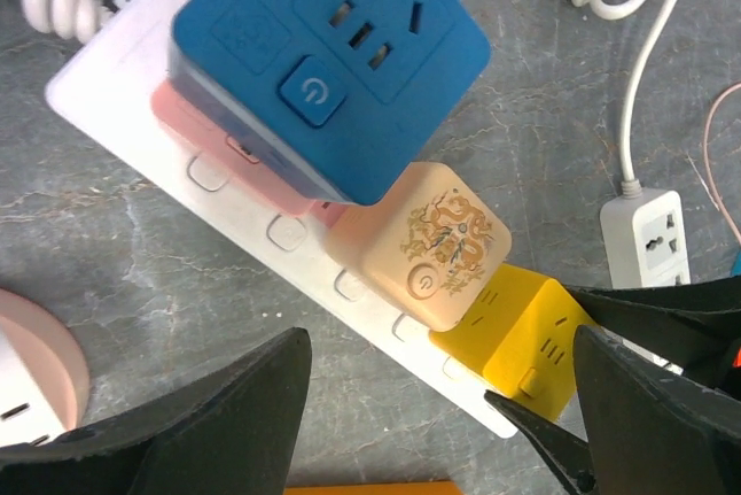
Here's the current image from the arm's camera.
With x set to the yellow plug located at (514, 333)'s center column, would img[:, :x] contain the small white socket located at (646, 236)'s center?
no
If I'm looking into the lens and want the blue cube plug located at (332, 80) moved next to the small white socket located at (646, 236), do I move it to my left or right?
left
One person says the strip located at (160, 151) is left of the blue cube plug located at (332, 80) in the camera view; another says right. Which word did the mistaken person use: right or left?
right
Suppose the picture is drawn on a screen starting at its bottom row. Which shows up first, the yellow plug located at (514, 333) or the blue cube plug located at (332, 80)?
the yellow plug
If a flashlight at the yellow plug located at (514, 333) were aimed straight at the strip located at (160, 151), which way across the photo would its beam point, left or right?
left
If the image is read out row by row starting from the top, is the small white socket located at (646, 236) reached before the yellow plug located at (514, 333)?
yes
